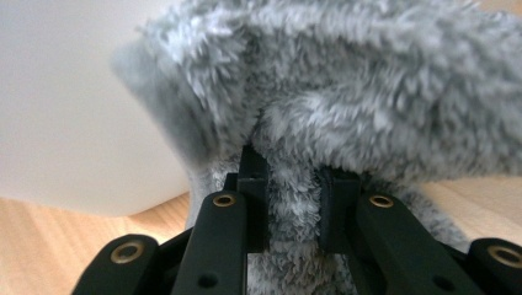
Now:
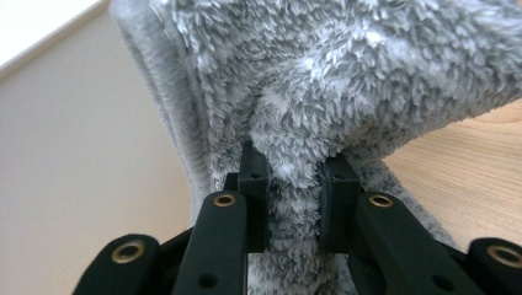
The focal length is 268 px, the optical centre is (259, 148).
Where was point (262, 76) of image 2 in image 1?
moved
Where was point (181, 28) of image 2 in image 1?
moved
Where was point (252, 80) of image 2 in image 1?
moved
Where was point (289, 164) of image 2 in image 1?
moved
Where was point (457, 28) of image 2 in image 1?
out of view
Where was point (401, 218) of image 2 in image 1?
on the gripper
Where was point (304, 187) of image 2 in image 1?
moved
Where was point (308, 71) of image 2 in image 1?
moved
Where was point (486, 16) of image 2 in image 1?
out of view
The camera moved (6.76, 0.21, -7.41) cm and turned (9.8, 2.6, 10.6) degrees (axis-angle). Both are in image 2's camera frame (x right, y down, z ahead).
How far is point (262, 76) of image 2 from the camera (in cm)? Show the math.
Same point in image 1: it moved, so can't triangulate
Estimated depth: about 8.7 cm
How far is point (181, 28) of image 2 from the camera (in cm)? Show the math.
Same point in image 1: it moved, so can't triangulate
Estimated depth: about 7.6 cm
